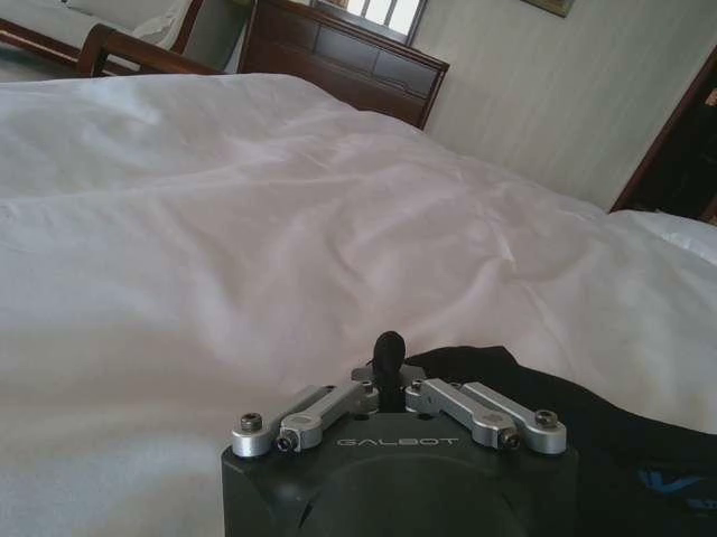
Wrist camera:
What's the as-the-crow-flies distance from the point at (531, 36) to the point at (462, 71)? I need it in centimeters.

Around 47.4 cm.

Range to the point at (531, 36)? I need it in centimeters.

Close to 283.1 cm.

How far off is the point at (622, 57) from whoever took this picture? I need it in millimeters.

The depth is 2846 mm.

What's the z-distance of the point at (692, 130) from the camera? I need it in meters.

It's about 2.860 m away.

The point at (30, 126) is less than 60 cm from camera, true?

Yep.

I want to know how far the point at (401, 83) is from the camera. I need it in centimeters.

Roughly 256.0 cm from the viewpoint.

